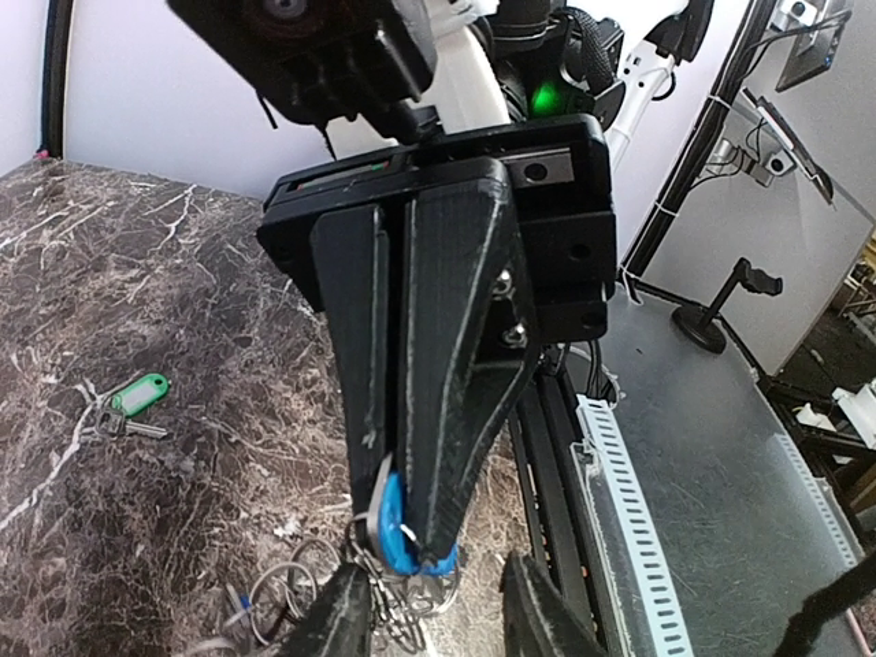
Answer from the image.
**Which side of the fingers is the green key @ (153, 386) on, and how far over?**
0.206 meters to the left, more or less.

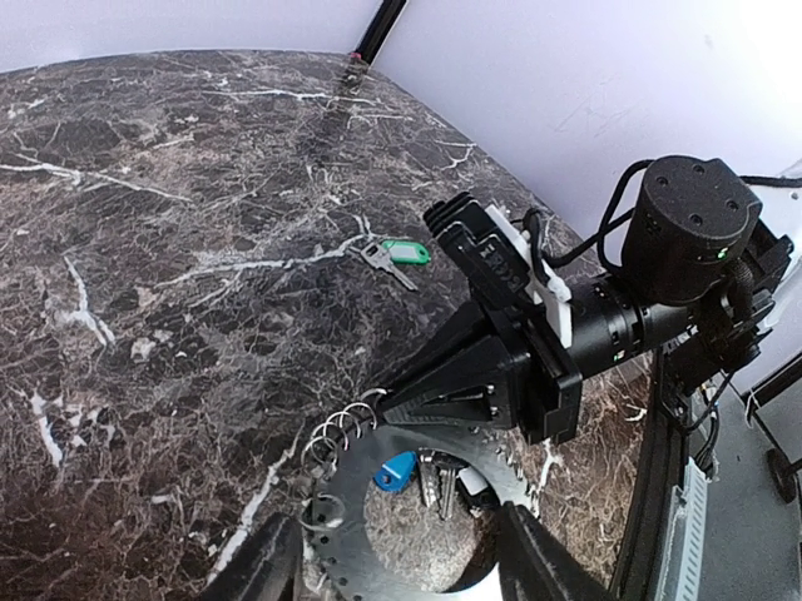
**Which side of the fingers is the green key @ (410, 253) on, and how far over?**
0.013 meters to the right, more or less.

